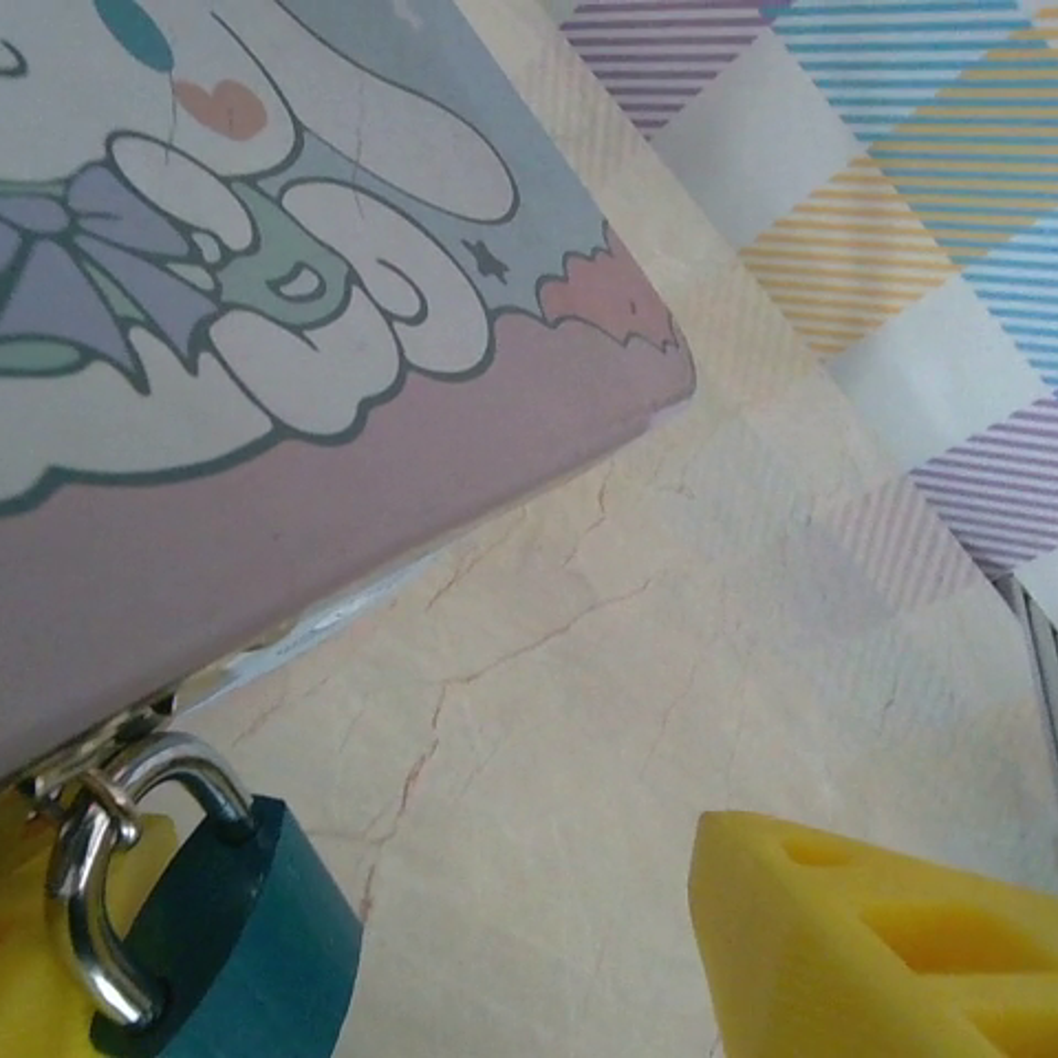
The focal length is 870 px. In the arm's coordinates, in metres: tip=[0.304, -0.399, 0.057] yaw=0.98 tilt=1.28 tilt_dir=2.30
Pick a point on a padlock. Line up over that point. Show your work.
Padlock: at (232, 964)
Going straight down, the gripper lands at: (259, 942)
Error right in the image: about -0.022 m
Error up in the image: about -0.014 m
Image right, in the arm's axes = (cos(yaw), sin(yaw)) = (cos(0.98), sin(0.98)) = (0.557, 0.830)
Image up, in the arm's axes = (-sin(yaw), cos(yaw)) = (-0.830, 0.557)
Move = error right * image right + error up * image up = -0.022 * (0.557, 0.830) + (-0.014) * (-0.830, 0.557) = (-0.001, -0.026) m
Target = tip + move = (0.304, -0.399) + (-0.001, -0.026) = (0.303, -0.425) m
Distance to move = sqrt((-0.001)^2 + (-0.026)^2) = 0.026 m
Lined up to begin with (within 0.02 m)? 0.026 >= 0.02, so no
